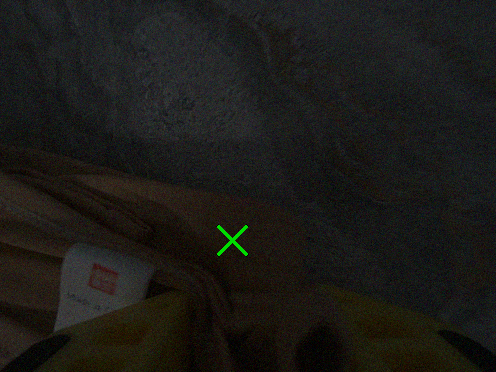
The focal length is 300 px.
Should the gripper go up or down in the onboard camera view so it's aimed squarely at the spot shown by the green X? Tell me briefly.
Up, in its own frame.
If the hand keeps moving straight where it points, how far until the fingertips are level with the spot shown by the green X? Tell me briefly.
About 1.2 centimeters.
